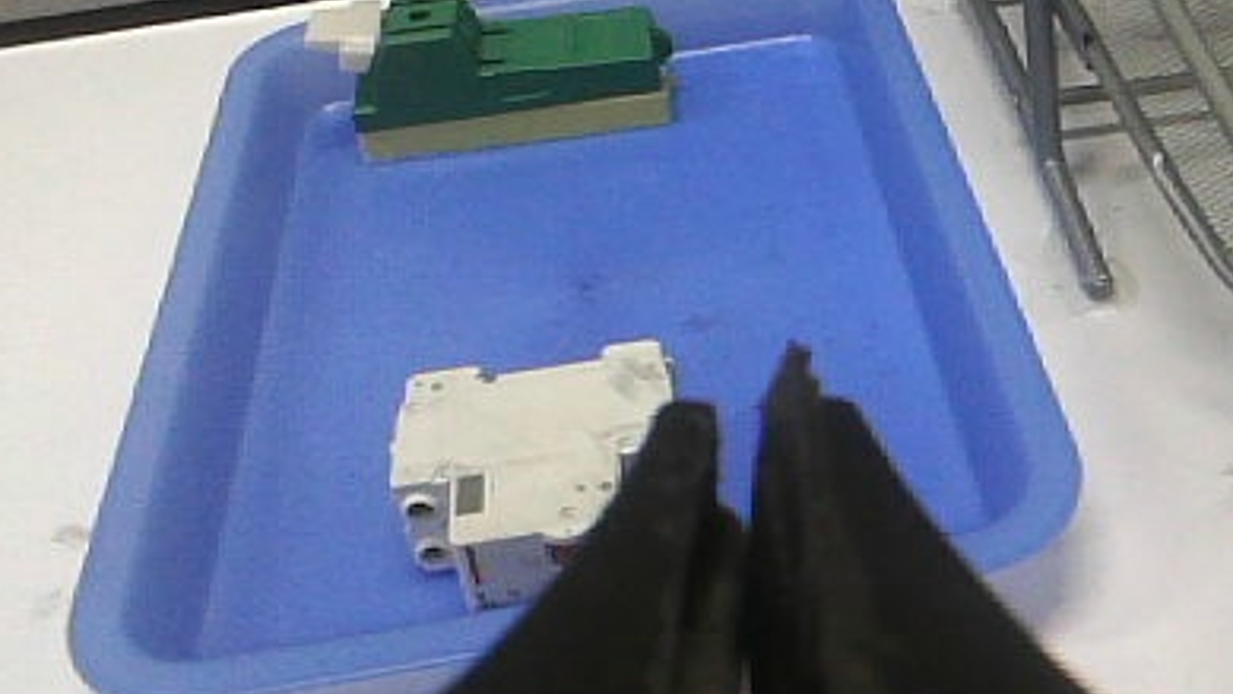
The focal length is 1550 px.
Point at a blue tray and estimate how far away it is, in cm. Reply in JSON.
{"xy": [800, 210], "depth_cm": 54.4}
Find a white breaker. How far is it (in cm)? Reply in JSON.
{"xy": [511, 457], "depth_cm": 41.1}
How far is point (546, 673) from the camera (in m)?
0.080
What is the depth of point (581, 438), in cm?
41.4
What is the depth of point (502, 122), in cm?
58.9
